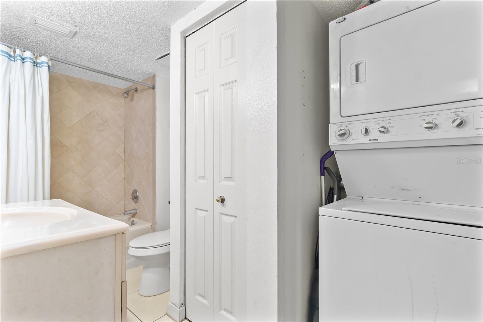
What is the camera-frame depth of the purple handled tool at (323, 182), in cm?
140.6
